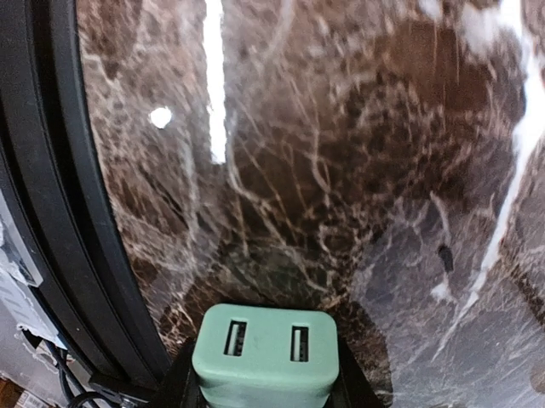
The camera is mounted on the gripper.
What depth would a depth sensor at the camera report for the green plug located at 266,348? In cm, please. 7cm, roughly.
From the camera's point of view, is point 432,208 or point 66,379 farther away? Point 66,379 is the more distant one.
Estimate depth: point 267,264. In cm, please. 8cm or so.
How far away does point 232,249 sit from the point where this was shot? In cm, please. The camera is 8cm from point 232,249.
